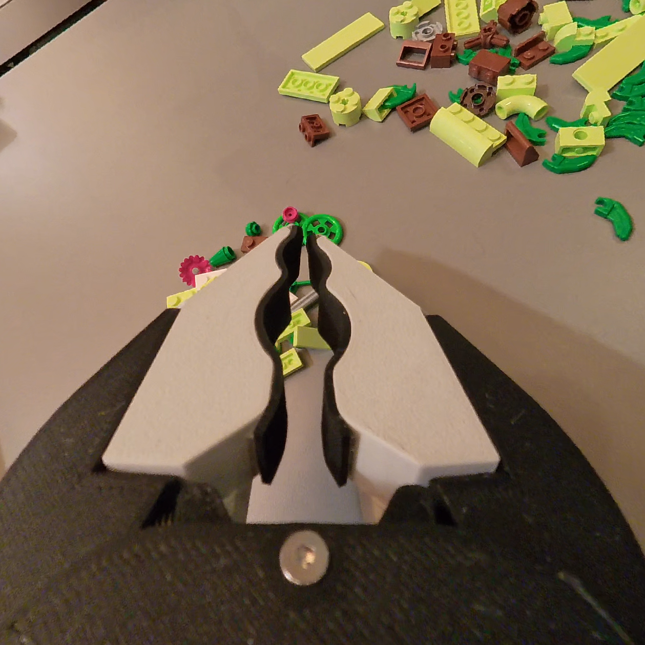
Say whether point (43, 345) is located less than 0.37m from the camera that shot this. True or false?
True
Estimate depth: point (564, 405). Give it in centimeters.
Approximately 14.6cm
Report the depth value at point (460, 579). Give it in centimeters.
Approximately 5.3cm
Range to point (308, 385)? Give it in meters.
Approximately 0.169m
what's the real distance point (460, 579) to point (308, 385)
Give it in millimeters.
Approximately 119mm
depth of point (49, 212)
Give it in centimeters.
Approximately 24.0cm
